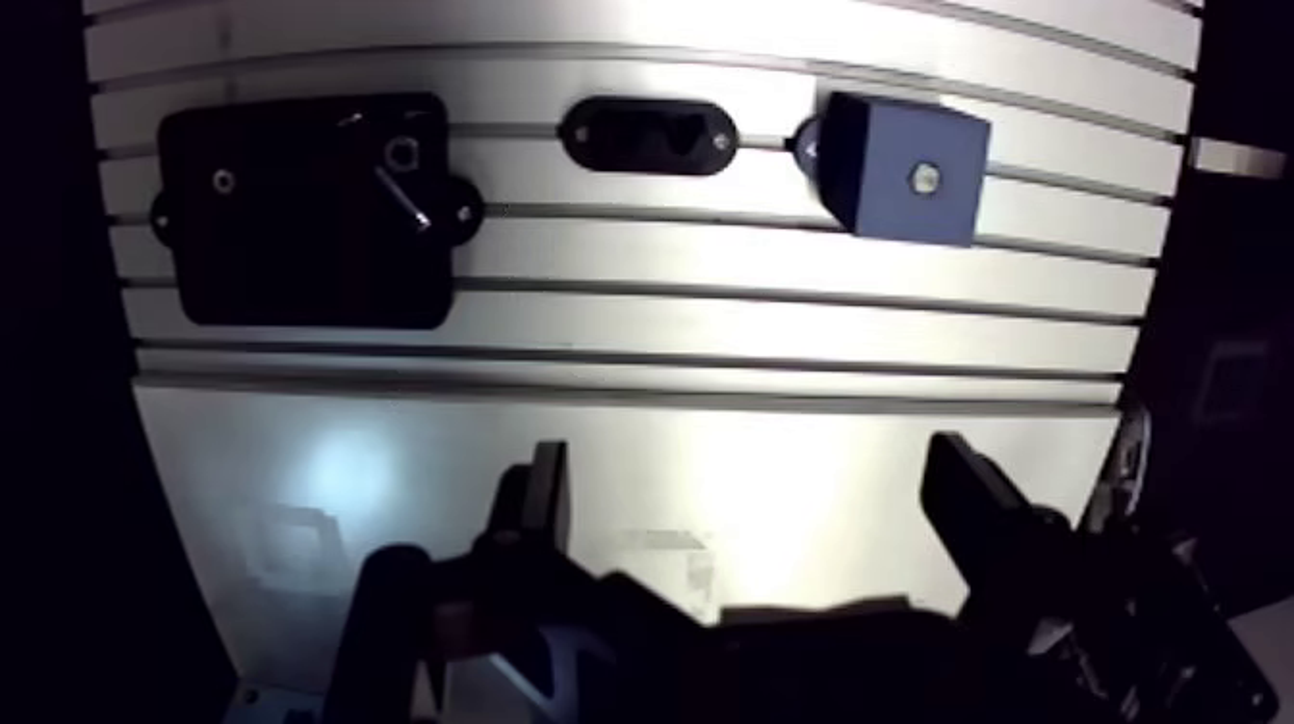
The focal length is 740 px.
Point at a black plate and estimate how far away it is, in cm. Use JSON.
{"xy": [270, 232], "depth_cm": 43.8}
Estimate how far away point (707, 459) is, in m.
0.515
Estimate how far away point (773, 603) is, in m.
0.583
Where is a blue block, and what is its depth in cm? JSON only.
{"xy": [907, 170], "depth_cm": 36.5}
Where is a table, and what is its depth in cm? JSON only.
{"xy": [636, 328], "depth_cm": 48.3}
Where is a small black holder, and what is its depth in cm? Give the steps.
Location: (647, 137)
Edge pixels: (557, 131), (738, 140)
Size in the image = √((738 − 557)² + (140 − 131)²) = 181 px
Physical size ≈ 10.6 cm
Distance = focal length × physical size / size in the image = 740 × 10.6 / 181 = 43.3 cm
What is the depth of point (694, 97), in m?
0.414
